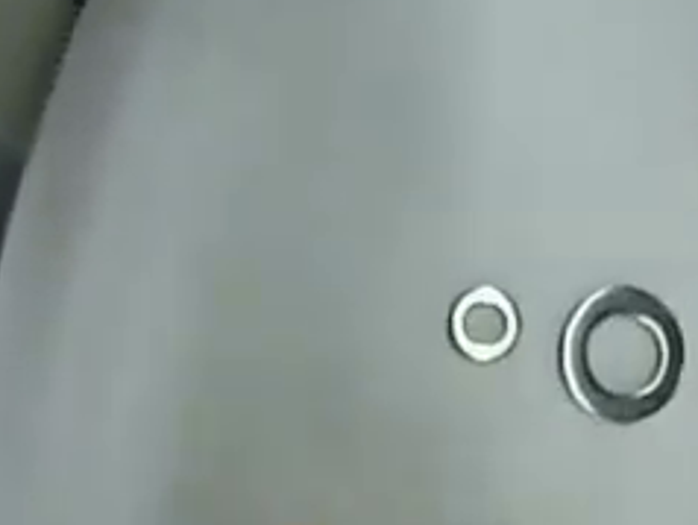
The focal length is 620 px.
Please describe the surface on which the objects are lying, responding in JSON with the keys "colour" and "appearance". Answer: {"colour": "light grey", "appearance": "smooth and plain"}
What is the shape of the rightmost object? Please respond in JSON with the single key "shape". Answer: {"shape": "ring"}
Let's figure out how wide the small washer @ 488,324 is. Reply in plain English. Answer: I'd say 19 mm.
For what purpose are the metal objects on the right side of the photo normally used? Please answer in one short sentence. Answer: They are normally used to spread the load of a fastener, such as a bolt or screw.
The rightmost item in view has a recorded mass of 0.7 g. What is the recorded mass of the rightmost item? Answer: 0.7 g
